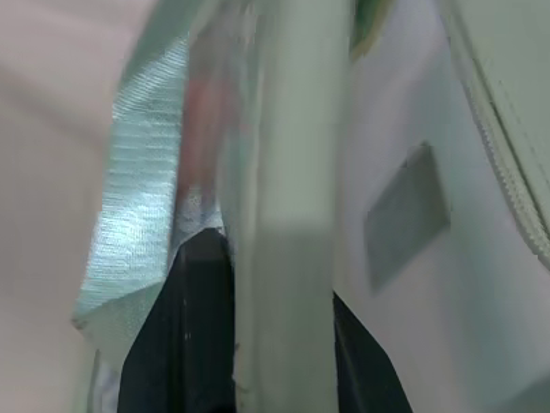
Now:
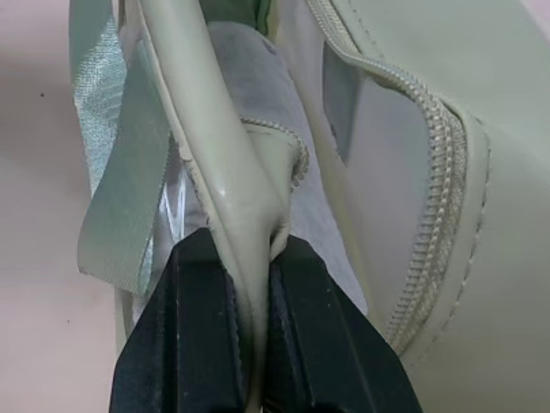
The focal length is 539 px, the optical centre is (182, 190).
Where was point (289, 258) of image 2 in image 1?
on the gripper
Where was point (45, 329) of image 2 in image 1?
out of view
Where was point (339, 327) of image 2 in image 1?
on the gripper
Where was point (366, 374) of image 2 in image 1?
on the gripper
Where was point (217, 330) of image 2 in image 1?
on the gripper
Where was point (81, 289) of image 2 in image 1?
out of view
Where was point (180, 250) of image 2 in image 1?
on the gripper
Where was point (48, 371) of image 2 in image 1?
out of view
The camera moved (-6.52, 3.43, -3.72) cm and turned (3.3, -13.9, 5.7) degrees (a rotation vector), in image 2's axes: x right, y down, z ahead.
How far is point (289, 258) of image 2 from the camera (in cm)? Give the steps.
Match in image 1: it moves with the camera, so can't triangulate
Depth: about 7.7 cm
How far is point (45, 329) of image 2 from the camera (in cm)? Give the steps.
Match in image 1: out of view, so can't triangulate
Depth: about 20.7 cm
